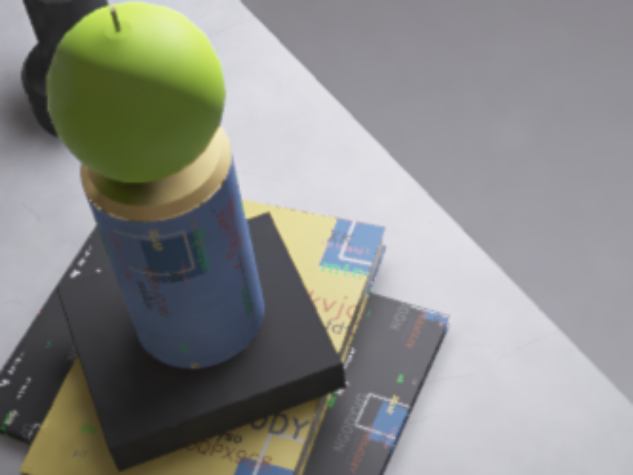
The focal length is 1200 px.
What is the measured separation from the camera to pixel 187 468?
0.578 m

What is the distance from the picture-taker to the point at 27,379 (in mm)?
641

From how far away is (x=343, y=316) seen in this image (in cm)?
62.7

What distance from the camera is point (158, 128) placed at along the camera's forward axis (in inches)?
18.02

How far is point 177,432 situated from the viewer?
57.2 cm

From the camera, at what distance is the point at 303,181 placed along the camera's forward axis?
72.6 cm

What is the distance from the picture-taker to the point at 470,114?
1579 mm

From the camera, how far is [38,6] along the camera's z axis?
69.8 centimetres

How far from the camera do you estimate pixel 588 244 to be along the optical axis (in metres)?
1.431
